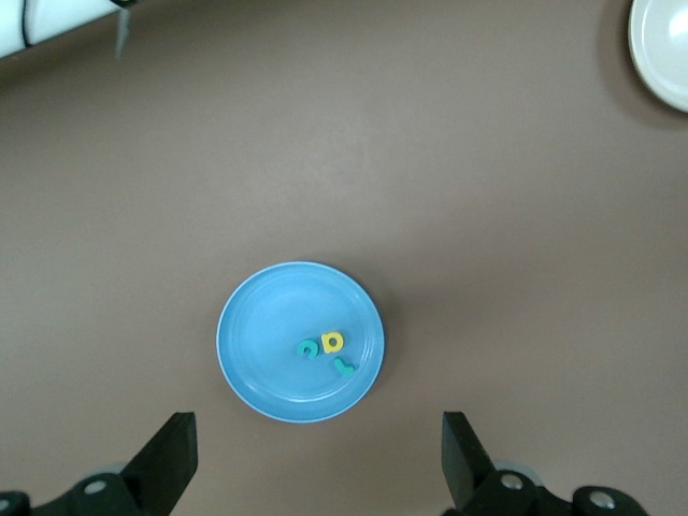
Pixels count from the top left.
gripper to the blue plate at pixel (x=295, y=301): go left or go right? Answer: left
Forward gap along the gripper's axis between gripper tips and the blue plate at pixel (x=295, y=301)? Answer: 0.339 m
